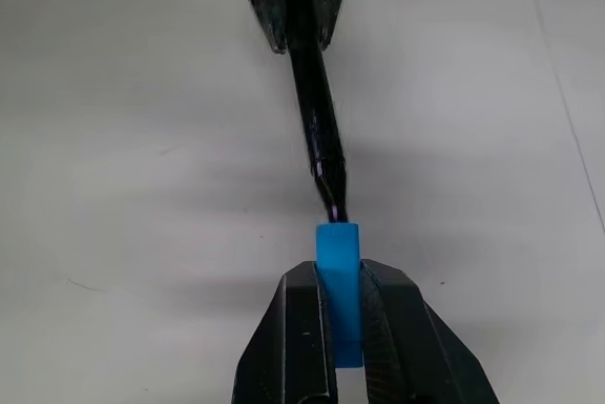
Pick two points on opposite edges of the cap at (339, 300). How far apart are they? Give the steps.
Real span: about 3.3 cm
Edge pixels: (337, 222), (341, 367)
Span in pixels = sqrt((341 - 337)^2 + (367 - 222)^2) = 145 px
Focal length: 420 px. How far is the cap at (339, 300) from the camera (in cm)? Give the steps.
Distance = focal length * real span / span in pixels = 420 * 3.3 / 145 = 9.6 cm
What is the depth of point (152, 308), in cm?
16.8
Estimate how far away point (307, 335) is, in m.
0.068
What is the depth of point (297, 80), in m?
0.127
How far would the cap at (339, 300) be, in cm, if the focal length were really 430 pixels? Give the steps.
Distance = focal length * real span / span in pixels = 430 * 3.3 / 145 = 9.8 cm
